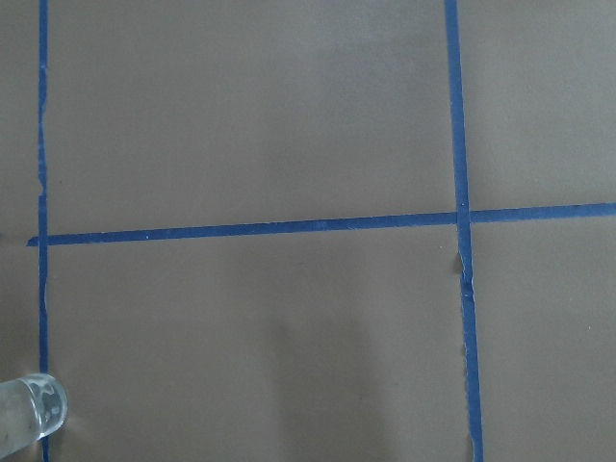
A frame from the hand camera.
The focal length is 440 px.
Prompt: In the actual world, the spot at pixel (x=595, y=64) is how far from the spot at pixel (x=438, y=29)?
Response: Roughly 13.1cm.

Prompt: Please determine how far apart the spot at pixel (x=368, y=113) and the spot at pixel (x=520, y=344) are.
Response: Roughly 23.3cm.

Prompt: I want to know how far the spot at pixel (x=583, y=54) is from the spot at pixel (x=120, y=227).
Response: Roughly 43.8cm.

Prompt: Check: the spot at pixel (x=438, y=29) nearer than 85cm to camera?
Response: Yes.

